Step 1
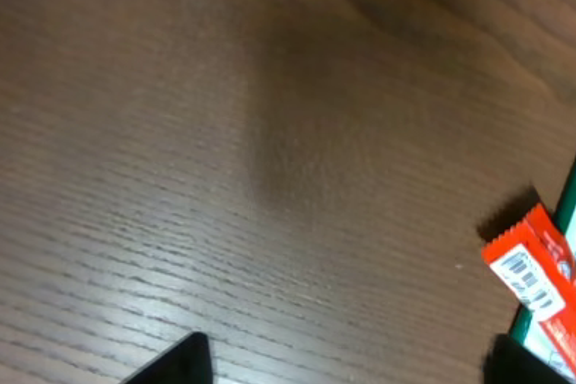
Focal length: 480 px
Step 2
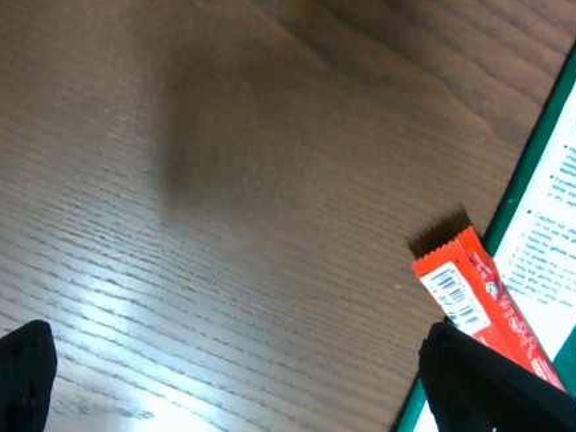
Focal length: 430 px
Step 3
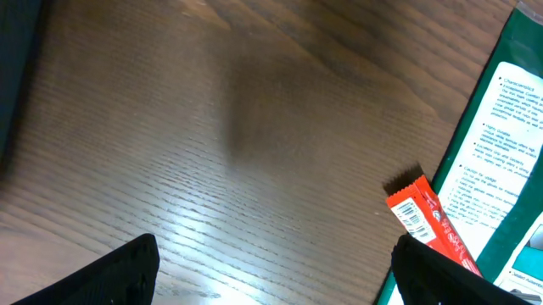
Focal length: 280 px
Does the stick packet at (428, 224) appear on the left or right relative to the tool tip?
right
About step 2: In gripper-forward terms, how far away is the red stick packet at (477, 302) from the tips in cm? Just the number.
7.8
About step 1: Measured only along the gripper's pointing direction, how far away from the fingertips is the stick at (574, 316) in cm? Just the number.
8.4
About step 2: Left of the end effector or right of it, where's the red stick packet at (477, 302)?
right
